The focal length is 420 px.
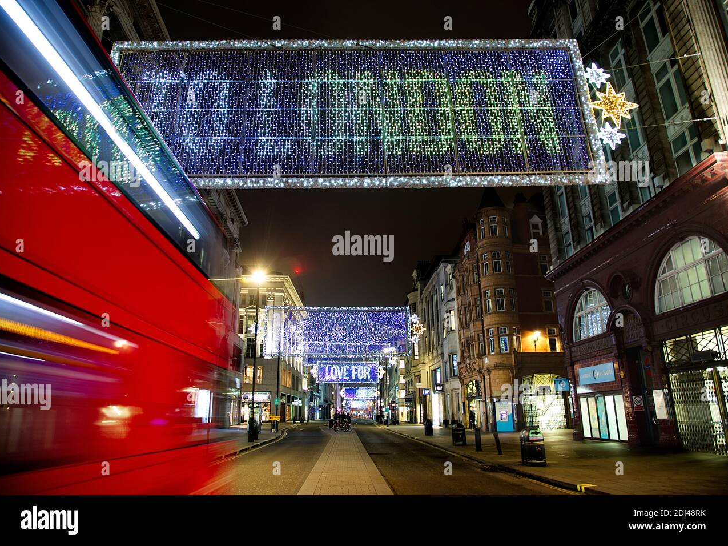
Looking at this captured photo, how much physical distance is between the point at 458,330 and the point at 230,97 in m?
40.0

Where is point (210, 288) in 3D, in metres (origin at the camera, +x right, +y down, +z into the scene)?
(-2.60, 0.27, 7.07)

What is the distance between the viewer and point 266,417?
6163 cm

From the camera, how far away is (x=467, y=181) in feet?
26.4

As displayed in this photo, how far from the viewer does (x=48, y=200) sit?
3895mm

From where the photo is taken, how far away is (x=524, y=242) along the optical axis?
129ft

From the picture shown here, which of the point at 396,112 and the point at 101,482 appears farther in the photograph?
the point at 396,112

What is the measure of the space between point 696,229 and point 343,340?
37099mm

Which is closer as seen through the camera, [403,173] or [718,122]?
[403,173]

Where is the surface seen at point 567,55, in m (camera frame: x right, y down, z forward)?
(4.17, -4.46, 8.58)

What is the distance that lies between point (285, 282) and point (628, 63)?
55.8 metres

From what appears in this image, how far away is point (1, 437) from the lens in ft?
11.1

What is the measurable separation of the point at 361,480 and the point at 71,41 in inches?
423

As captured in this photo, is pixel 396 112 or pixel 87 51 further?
pixel 396 112

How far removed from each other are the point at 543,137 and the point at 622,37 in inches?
653

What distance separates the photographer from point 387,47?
772 cm

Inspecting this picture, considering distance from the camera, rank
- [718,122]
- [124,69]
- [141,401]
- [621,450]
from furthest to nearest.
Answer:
[621,450] → [718,122] → [124,69] → [141,401]

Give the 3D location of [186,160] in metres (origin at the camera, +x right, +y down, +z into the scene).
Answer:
(-3.30, -2.10, 7.78)

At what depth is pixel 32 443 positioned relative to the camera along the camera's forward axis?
3613mm

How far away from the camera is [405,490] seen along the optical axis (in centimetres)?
979

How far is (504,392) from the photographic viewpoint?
35.1 m

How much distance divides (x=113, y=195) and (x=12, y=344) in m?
2.00

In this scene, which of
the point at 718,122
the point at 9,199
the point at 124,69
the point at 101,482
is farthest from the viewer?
the point at 718,122
